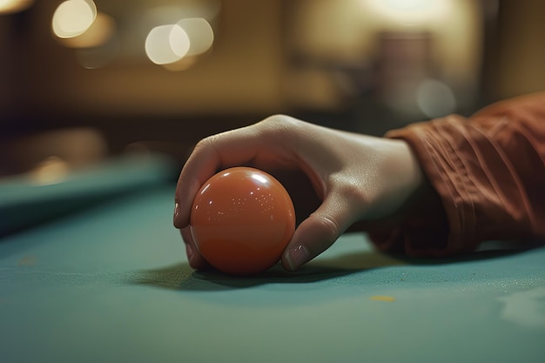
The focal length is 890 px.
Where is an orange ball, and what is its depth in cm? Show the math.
Location: (242, 220)
Endpoints: (234, 274), (249, 168)
Span in pixels = sqrt((249 - 234)^2 + (274 - 168)^2) = 107 px
Physical span: about 5.7 cm
Depth = focal length * physical span / span in pixels = 890 * 5.7 / 107 = 47.4 cm
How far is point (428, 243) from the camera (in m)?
0.561
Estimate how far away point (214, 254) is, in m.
0.478
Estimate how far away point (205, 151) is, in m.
0.491
